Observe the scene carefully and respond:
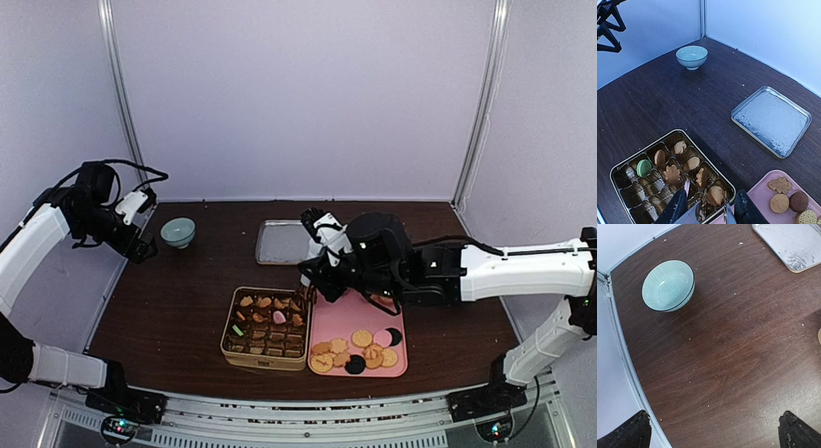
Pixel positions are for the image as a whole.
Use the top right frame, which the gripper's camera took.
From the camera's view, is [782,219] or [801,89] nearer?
[782,219]

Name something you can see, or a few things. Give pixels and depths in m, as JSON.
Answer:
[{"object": "tan cookie", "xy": [715, 194], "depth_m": 0.262}]

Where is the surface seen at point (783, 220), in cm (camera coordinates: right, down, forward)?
(14.9, 21.7, 24.7)

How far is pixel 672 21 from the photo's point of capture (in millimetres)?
623

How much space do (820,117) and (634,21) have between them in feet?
2.404

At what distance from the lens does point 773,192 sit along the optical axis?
28.7 centimetres

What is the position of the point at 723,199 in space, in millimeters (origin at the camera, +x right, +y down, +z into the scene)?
(26, 155, 255)

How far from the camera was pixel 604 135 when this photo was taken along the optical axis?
37.7cm

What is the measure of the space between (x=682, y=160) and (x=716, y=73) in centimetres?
33.6

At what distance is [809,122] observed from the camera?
393mm

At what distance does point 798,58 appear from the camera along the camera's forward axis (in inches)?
19.37

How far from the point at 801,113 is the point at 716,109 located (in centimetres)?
25.5

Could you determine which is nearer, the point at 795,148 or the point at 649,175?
the point at 649,175

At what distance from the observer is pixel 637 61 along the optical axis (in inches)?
24.27

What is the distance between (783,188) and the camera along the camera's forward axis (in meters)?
0.283

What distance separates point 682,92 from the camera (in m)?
0.482

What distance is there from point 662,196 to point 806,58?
58.5 centimetres

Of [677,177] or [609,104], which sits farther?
[609,104]
